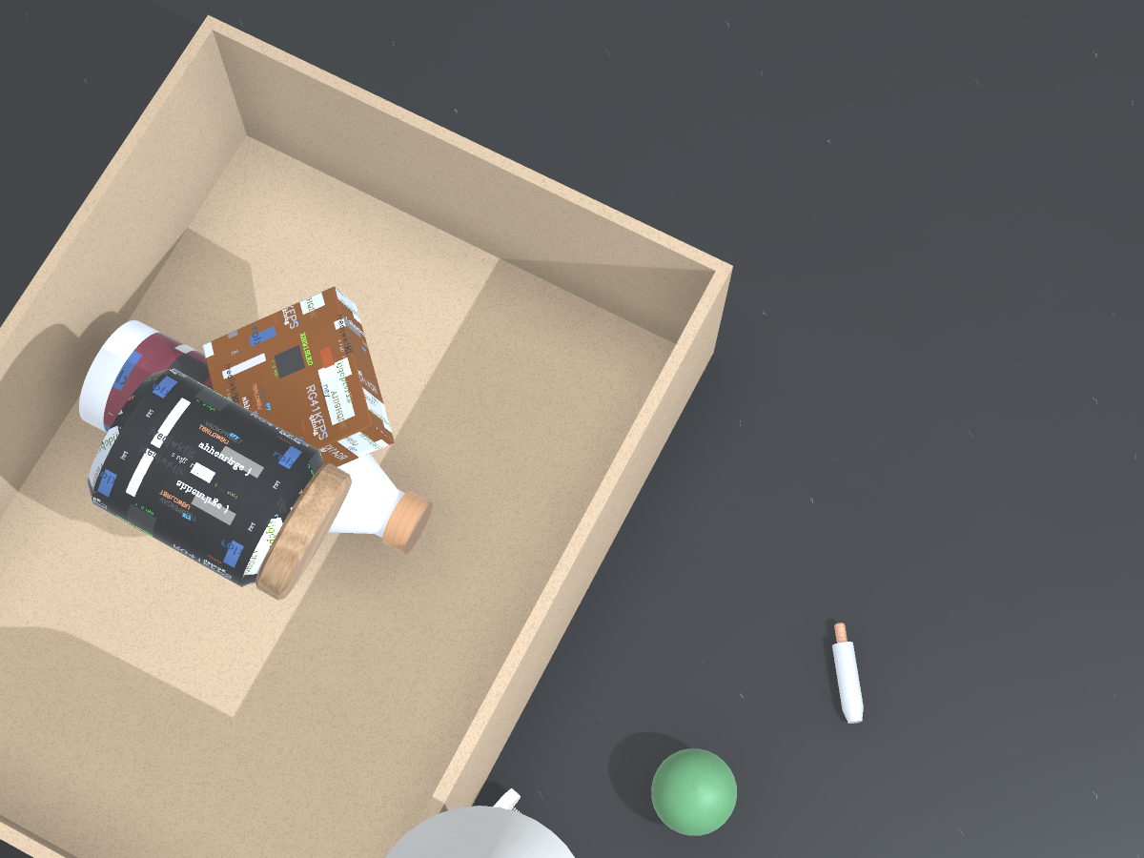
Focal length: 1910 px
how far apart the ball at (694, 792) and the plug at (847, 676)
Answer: ~10.9 cm
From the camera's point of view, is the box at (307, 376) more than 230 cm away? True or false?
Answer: False
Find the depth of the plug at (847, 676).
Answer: ~98.7 cm
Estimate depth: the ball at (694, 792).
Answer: ~93.6 cm
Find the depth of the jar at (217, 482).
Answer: ~86.5 cm
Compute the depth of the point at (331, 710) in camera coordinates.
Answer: ~98.6 cm
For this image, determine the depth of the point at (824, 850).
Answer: ~96.9 cm
